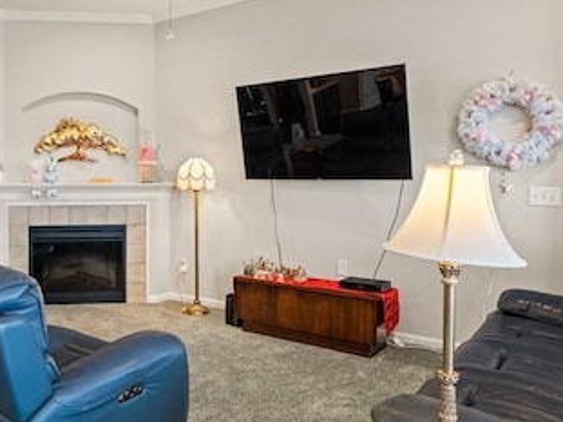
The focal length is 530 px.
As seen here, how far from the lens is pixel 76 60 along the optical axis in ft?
17.1

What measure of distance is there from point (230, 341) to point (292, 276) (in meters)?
0.75

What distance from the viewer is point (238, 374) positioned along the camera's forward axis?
137 inches

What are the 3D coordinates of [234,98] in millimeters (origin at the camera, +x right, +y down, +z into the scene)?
(-474, -1070, 5027)

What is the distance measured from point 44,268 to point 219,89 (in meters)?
2.54

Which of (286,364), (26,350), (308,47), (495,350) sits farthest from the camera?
(308,47)

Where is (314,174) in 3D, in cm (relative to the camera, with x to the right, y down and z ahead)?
(23, -31, 454)

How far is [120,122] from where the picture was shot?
5470mm

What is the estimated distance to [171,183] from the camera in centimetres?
535

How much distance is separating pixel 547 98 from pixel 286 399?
253cm

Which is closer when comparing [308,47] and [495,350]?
[495,350]

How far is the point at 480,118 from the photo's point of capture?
397cm

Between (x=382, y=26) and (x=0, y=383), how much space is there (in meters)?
3.80

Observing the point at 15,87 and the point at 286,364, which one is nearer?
the point at 286,364

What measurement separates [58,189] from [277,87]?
2364 millimetres

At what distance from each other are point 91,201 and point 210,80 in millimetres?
1705

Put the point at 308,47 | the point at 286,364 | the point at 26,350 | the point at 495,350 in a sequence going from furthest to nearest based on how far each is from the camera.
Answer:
the point at 308,47 → the point at 286,364 → the point at 495,350 → the point at 26,350

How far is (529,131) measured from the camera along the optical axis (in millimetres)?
3898

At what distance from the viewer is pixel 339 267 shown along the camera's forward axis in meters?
4.61

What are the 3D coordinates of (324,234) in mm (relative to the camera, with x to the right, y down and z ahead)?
(325, 192, 4654)

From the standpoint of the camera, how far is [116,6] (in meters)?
5.03

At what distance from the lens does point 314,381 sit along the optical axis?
345cm

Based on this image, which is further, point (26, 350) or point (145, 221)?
point (145, 221)
